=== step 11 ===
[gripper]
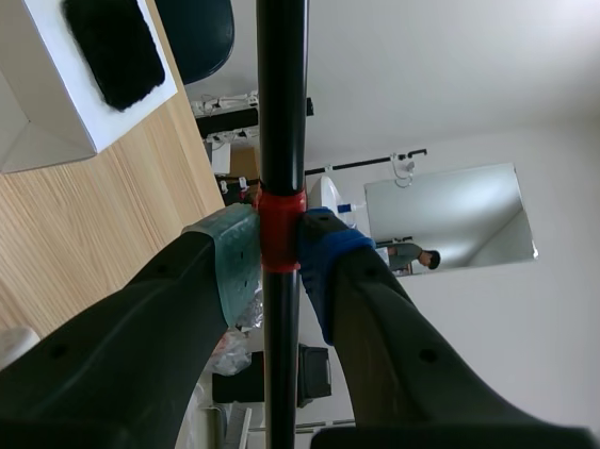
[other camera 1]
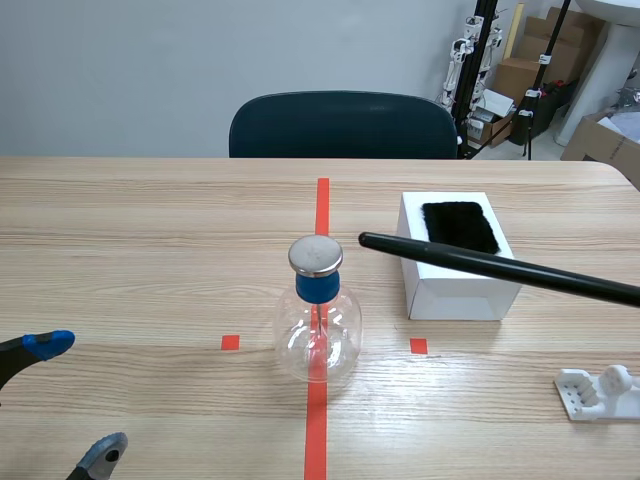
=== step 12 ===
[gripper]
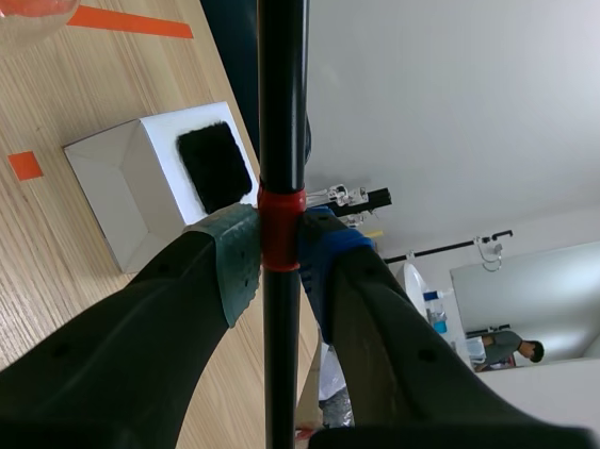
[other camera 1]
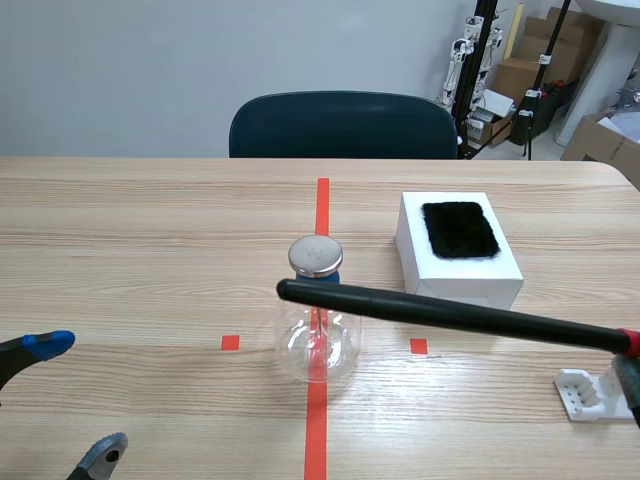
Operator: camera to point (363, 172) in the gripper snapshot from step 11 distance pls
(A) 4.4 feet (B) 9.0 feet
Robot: B
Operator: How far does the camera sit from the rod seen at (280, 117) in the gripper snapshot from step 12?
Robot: 0.3 feet
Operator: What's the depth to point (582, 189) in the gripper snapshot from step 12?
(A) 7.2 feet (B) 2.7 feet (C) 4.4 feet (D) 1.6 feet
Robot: A
